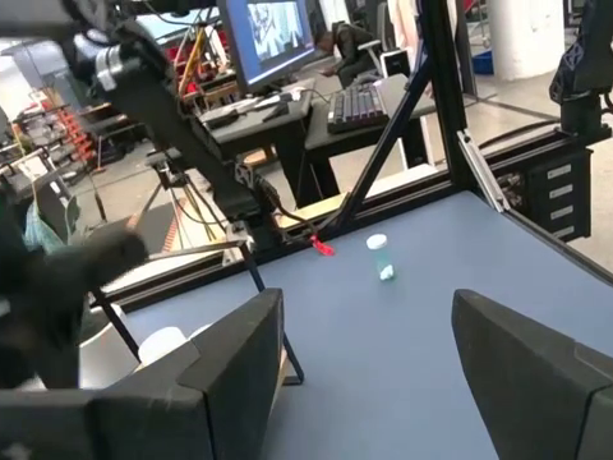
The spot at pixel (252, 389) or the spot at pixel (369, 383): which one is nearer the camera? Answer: The spot at pixel (252, 389).
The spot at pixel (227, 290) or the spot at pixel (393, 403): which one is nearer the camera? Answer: The spot at pixel (393, 403).
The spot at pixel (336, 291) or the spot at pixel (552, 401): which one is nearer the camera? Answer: The spot at pixel (552, 401).
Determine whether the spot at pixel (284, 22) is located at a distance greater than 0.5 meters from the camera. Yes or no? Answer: Yes.
